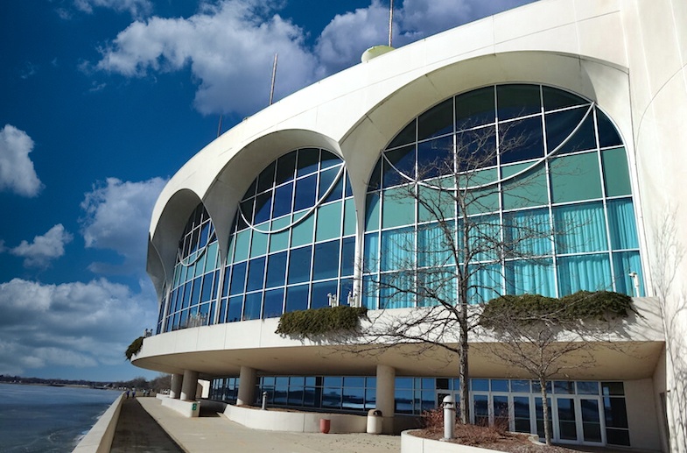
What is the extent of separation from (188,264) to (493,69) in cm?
2160

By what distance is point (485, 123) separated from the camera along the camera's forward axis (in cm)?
1923

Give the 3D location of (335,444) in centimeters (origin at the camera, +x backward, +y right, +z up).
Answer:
(-1553, -25, -690)

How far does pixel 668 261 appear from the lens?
1161 centimetres

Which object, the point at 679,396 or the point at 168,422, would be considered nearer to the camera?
the point at 679,396

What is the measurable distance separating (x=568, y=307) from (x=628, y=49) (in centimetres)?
816

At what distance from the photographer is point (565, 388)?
18719 millimetres

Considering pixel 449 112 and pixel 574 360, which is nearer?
pixel 574 360

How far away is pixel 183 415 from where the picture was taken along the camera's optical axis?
87.2 ft

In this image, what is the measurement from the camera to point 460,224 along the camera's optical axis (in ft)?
59.2

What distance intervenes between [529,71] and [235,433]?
17.2 m

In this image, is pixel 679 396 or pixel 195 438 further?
pixel 195 438

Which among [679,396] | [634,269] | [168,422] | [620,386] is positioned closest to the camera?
[679,396]

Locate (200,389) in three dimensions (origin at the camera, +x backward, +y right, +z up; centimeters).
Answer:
(-5434, -1580, -1802)

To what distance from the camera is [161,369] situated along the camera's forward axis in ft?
125

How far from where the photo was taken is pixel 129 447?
14156 mm

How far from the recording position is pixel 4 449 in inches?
824

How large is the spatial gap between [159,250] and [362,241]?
2066cm

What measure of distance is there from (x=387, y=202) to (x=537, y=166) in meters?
6.04

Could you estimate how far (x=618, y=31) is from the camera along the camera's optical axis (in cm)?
1552

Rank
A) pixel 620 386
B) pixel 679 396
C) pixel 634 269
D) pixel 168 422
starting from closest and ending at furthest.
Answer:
pixel 679 396 → pixel 634 269 → pixel 620 386 → pixel 168 422

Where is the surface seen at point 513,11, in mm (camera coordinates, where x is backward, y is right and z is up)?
(-17406, 6021, 7604)

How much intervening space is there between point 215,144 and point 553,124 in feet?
57.9
